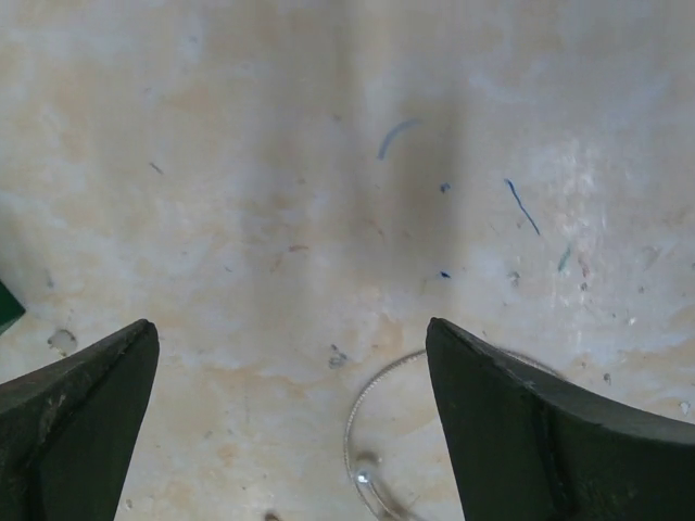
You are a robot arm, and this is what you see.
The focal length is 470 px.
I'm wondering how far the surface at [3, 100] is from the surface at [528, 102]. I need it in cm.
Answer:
22.6
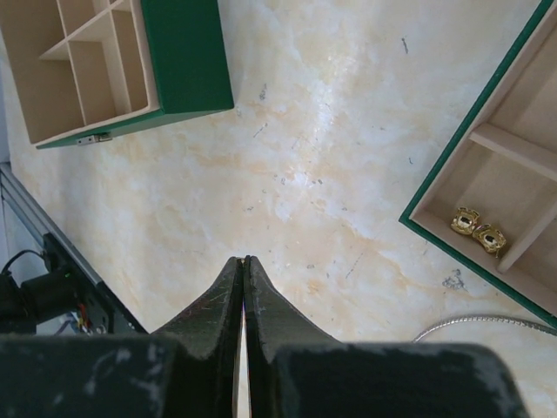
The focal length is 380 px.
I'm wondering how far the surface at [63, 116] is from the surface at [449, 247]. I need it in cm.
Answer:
38.0
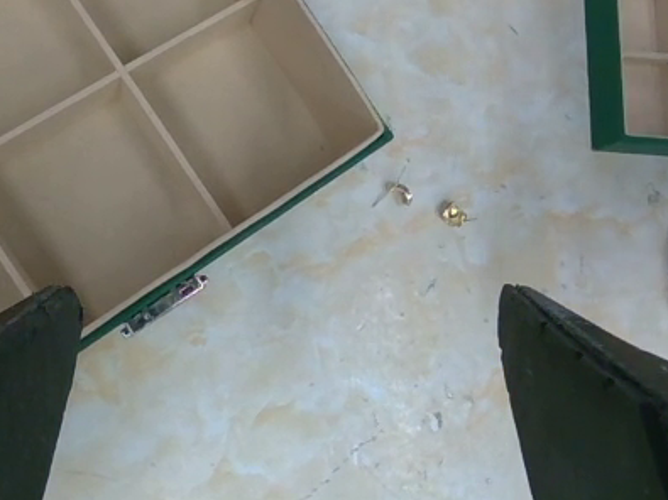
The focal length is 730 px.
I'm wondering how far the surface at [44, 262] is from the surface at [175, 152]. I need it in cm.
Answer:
7.5
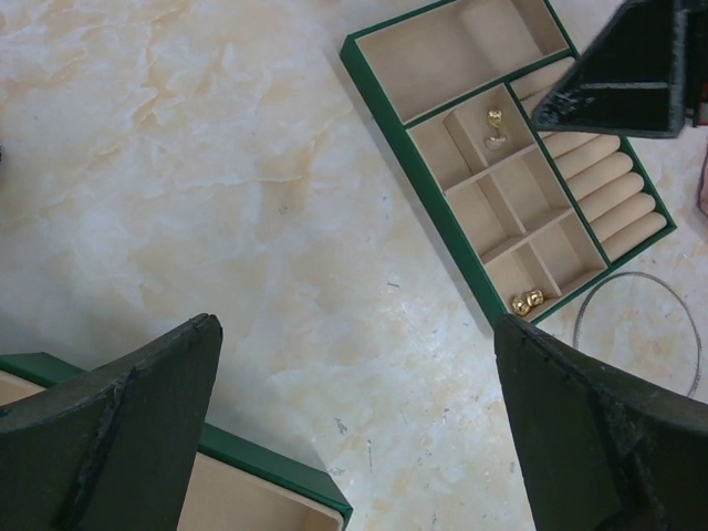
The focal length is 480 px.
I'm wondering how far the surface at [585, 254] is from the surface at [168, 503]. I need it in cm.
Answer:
30.2
